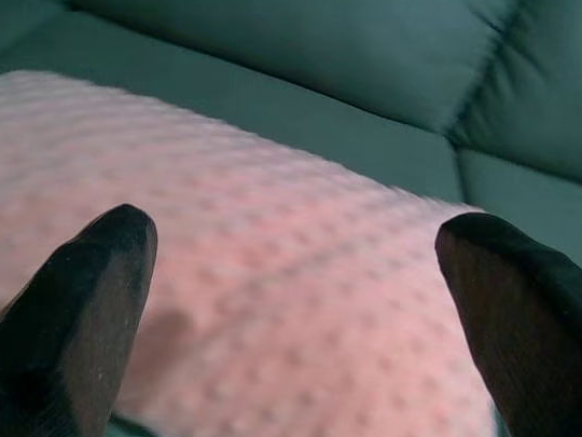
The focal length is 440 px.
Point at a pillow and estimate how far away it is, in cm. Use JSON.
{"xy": [241, 256], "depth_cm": 22.7}
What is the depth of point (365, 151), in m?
0.49
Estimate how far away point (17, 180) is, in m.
0.24
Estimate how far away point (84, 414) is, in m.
0.07
